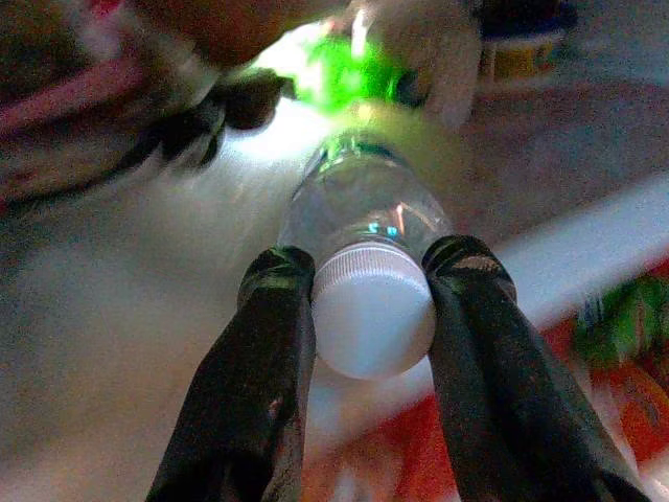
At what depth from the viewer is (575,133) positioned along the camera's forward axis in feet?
1.02

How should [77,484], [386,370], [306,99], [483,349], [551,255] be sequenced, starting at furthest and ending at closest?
[306,99]
[551,255]
[77,484]
[386,370]
[483,349]

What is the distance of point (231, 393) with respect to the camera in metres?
0.06

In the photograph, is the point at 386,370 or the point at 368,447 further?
the point at 368,447

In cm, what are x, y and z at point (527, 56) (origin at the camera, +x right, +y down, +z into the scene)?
(17.4, -17.7, 39.1)

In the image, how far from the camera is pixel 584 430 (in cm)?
5.6

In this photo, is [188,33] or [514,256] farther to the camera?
[188,33]

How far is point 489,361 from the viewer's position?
64mm

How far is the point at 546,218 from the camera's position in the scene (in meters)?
0.23

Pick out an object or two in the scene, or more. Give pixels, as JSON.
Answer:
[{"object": "clear plastic bottle", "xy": [366, 209]}]

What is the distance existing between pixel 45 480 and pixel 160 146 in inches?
7.81

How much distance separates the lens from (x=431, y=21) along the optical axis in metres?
0.34

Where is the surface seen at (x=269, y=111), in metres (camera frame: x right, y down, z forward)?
(-0.059, -0.119, 0.368)

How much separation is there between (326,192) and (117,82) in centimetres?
19.2

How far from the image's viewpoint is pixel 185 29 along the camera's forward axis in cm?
26.9

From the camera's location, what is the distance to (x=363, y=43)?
0.36m

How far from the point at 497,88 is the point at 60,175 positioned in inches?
14.45

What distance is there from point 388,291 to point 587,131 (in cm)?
29.8
